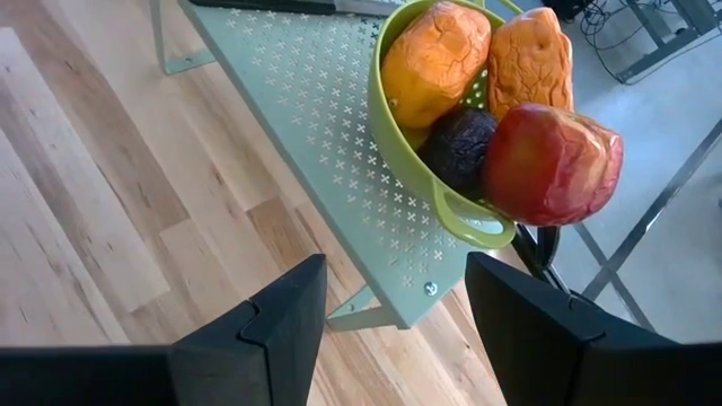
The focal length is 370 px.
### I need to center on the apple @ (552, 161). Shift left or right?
Right

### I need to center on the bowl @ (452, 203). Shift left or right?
Right

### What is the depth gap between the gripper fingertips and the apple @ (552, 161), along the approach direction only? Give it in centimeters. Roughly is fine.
Approximately 6 cm

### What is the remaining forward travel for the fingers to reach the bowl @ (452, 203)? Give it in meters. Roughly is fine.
Approximately 0.08 m

